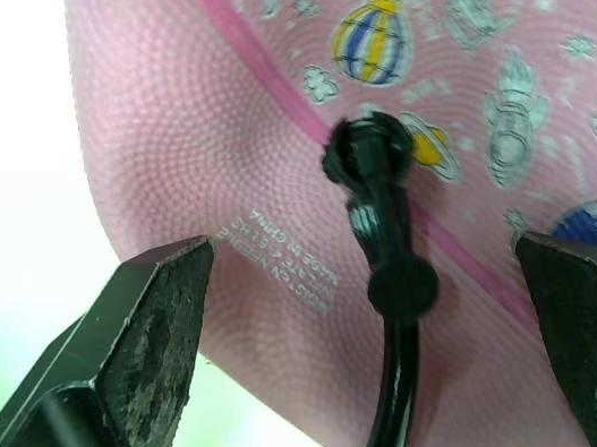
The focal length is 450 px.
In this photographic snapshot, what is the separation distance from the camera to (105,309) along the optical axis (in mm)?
67

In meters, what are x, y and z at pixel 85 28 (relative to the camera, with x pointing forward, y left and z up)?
(0.088, 0.041, 0.038)

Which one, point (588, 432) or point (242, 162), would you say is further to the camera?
point (242, 162)

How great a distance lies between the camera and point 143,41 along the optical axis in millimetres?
88

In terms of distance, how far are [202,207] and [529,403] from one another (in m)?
0.08

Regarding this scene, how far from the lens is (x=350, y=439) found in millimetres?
97

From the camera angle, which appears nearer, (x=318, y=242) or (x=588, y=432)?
(x=588, y=432)

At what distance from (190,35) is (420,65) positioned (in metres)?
0.05

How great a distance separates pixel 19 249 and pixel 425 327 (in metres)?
0.13

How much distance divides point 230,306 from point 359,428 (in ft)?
0.13

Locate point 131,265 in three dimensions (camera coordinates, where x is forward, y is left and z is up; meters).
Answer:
(0.076, 0.028, -0.007)

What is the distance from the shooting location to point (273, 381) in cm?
9.9

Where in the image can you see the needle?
(369, 157)

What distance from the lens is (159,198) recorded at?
0.10 meters

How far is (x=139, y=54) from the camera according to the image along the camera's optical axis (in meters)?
0.09

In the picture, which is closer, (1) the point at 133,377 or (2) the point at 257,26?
(1) the point at 133,377

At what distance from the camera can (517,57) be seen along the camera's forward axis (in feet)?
0.30

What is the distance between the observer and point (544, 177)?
94 mm
